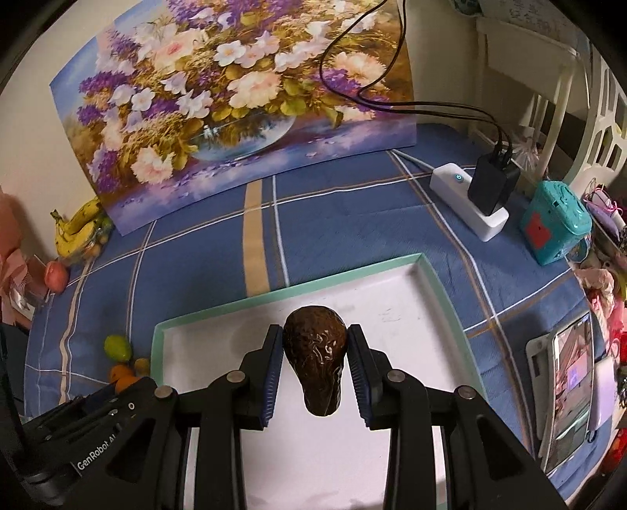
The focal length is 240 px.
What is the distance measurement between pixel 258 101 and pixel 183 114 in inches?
4.46

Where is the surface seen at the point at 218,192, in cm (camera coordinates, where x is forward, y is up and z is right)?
(36.4, 12.8, -15.6)

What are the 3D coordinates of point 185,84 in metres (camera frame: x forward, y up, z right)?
(0.229, 0.263, -0.181)

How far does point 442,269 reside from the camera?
0.743 ft

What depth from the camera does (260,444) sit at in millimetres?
169

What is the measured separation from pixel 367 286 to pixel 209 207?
27.3cm

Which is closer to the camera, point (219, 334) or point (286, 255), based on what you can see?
point (219, 334)

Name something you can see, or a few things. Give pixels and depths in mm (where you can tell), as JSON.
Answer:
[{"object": "dark brown avocado", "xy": [316, 359], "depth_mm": 101}, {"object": "charger", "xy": [476, 196], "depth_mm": 223}, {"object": "teal box", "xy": [555, 222]}, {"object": "phone", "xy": [574, 385]}]

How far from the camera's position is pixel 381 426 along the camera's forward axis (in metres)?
0.064

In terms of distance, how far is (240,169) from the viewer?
0.343 m

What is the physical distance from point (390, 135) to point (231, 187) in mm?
274

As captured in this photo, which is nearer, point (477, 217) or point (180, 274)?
point (477, 217)

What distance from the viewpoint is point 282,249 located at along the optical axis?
0.271m

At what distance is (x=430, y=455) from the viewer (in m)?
0.041

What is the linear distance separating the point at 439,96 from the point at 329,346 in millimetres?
521

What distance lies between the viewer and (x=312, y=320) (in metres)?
0.109

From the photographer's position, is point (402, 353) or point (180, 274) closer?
point (402, 353)

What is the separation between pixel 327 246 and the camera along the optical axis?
0.867 ft
